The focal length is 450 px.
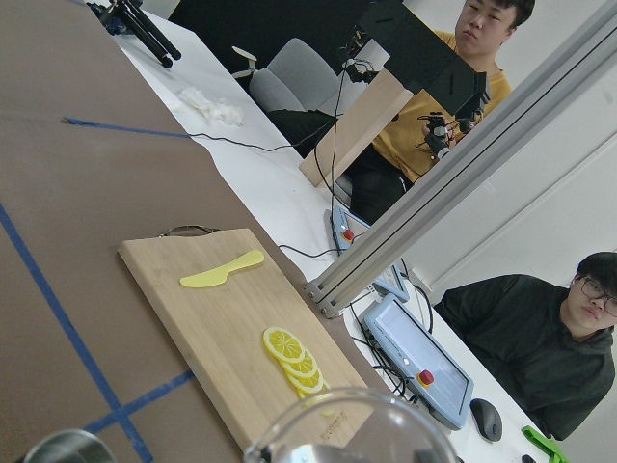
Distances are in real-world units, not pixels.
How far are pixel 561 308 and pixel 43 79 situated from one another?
1.497 meters

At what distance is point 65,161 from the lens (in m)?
0.568

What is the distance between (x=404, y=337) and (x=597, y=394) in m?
0.798

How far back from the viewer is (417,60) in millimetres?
1218

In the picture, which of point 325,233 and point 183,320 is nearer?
point 183,320

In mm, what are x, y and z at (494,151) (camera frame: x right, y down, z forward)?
(238, -101, 574)

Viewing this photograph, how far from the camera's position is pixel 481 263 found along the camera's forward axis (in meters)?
2.451

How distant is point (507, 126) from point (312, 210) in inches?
29.20

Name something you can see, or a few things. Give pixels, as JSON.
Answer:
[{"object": "glass", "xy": [349, 434]}]

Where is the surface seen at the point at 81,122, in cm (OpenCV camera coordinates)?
(-33.1, -15.5, 64.5)

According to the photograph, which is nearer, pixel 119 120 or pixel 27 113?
pixel 27 113

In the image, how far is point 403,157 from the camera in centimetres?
165.8

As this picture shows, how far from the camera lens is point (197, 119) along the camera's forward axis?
3.852 ft

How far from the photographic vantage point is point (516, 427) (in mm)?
1153

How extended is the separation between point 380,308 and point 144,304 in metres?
0.661

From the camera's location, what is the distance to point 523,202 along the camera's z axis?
231.8 cm

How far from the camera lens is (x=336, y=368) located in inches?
24.10

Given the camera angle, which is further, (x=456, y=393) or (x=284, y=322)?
(x=456, y=393)
